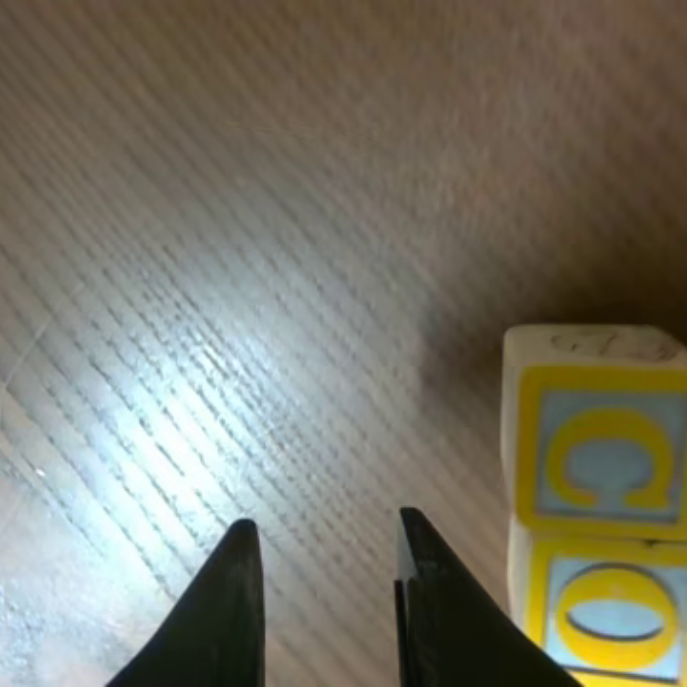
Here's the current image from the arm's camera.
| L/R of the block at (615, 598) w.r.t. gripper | right |
